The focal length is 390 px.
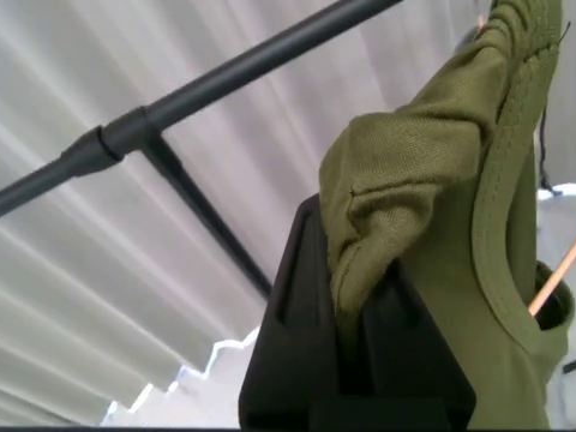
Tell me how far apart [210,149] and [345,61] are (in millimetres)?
406

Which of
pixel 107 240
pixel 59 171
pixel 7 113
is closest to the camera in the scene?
pixel 59 171

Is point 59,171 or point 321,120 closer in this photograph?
point 59,171

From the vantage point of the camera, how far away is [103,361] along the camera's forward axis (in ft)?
4.523

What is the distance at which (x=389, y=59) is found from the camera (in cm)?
97.3

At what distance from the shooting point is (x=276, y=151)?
1.071 m

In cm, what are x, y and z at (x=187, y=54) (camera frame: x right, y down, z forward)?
(-22.7, -36.3, 88.0)

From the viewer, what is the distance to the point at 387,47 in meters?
0.953

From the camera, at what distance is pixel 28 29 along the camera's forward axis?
788 millimetres

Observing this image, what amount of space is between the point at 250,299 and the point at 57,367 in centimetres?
69.8

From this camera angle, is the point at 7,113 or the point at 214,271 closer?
the point at 7,113

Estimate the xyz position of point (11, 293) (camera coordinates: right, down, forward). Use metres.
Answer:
(-0.786, 0.220, 1.112)

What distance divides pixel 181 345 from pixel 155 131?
4.105ft

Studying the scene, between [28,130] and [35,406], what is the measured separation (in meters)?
1.109

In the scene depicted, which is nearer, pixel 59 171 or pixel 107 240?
pixel 59 171

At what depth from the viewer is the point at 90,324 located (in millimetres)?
1258

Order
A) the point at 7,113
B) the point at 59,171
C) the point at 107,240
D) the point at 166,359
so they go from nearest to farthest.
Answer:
the point at 59,171 < the point at 7,113 < the point at 107,240 < the point at 166,359

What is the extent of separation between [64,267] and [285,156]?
693 mm

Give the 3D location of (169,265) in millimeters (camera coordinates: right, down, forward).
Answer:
(-365, 153, 1201)

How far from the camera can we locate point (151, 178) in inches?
39.67

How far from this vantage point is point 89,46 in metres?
0.834

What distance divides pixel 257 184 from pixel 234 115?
0.216 meters

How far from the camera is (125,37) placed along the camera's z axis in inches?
33.05
